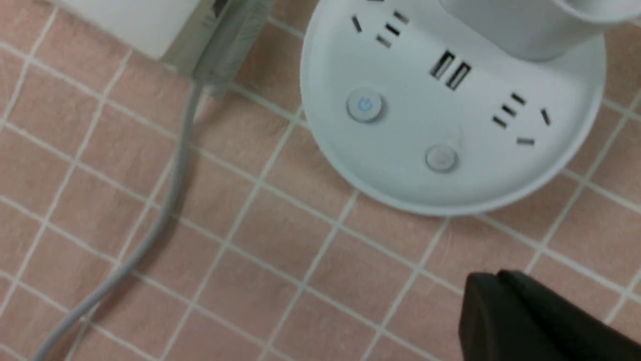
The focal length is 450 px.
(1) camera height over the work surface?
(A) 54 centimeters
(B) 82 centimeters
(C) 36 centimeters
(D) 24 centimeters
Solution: (D) 24 centimeters
